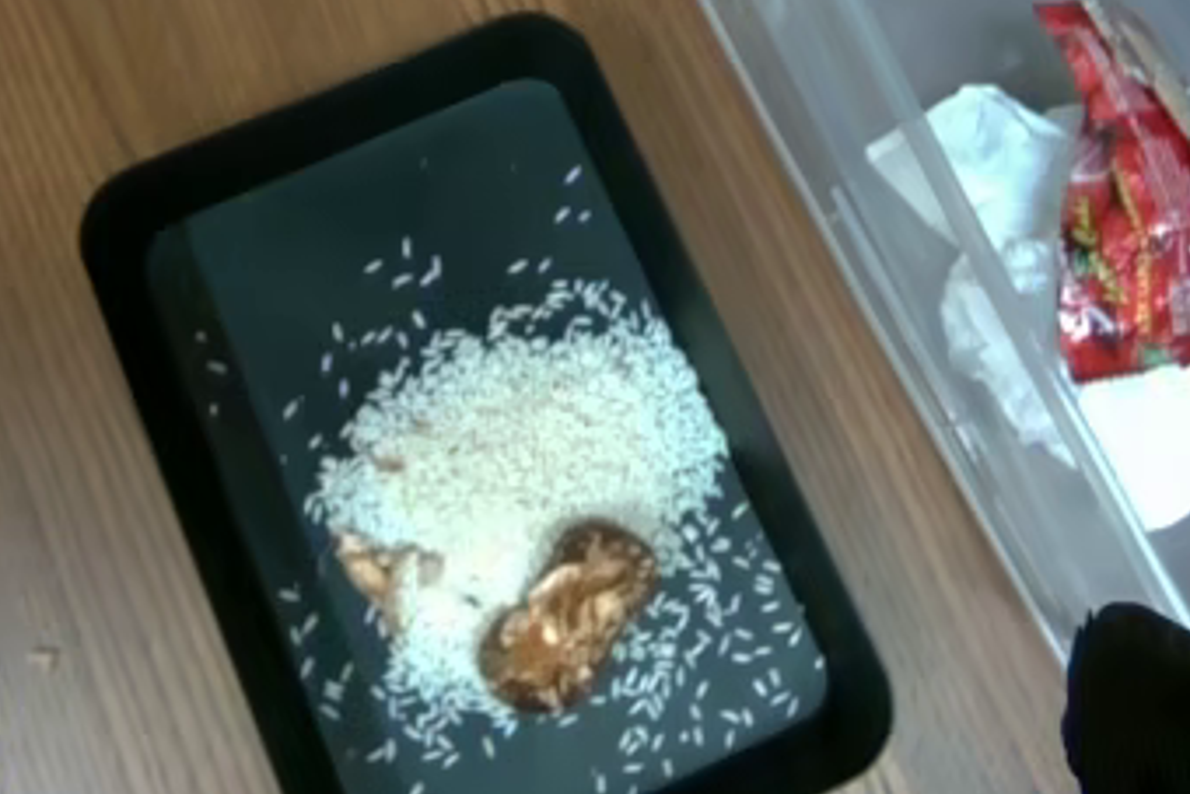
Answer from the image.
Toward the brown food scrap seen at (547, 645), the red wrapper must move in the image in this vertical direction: down.
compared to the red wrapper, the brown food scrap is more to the left in this shot.
